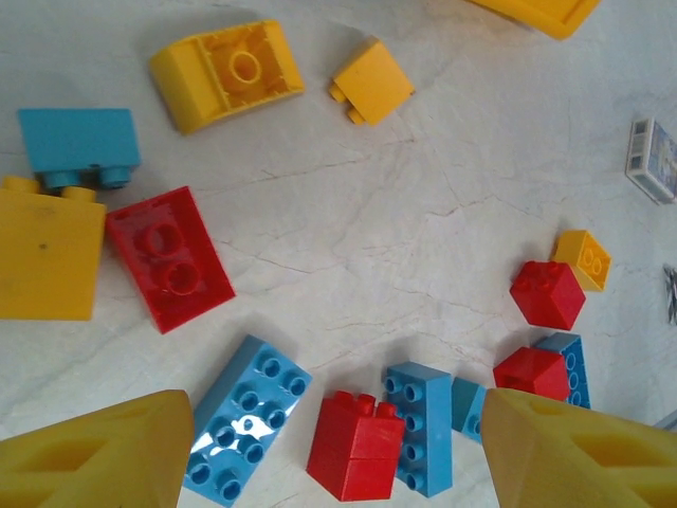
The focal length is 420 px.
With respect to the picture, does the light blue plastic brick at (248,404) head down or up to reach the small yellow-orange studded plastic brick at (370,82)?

up

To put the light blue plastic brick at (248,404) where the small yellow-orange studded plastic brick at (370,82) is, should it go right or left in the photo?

right

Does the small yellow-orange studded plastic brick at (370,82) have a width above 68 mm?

no

